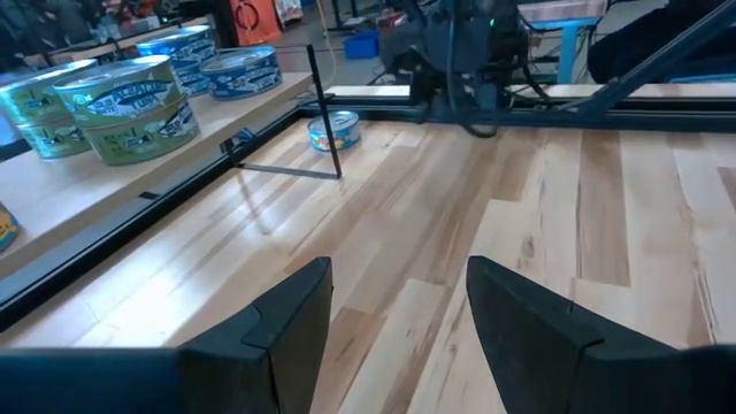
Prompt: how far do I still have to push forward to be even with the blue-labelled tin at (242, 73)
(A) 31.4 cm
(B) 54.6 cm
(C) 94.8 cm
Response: A

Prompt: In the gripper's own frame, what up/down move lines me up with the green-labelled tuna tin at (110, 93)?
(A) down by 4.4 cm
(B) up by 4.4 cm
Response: B

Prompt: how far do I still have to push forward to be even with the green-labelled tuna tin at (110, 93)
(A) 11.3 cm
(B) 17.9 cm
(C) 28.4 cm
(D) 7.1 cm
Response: B

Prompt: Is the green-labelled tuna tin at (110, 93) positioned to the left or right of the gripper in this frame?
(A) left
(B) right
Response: A

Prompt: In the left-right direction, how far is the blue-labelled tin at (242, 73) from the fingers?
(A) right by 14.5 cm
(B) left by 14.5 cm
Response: B

